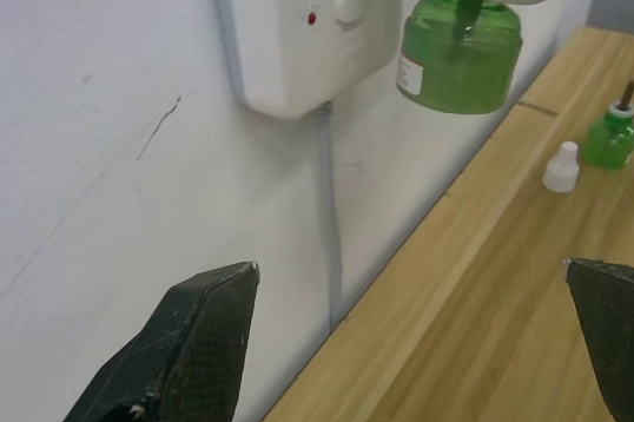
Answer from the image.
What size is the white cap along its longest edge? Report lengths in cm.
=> about 4.5cm
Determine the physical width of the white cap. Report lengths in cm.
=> about 2.8cm
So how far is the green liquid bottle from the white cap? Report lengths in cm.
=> about 27.4cm
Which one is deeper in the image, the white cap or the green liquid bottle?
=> the white cap
